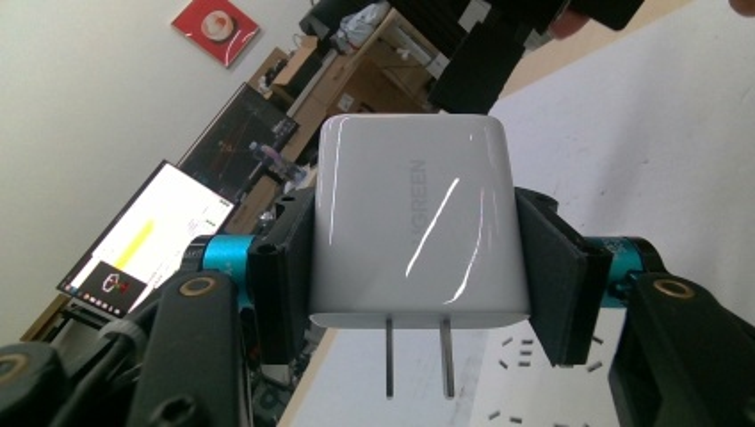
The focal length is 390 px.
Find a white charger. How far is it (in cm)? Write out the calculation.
Pixel: (417, 267)
Endpoints: (314, 255), (520, 255)
Apparent size = 520 - 314 = 206 px
True size ≈ 4.2 cm
Distance from the camera = focal length * true size / apparent size = 390 * 4.2 / 206 = 8.0 cm
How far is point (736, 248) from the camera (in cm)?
19.1
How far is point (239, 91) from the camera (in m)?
1.770
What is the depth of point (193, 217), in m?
1.618
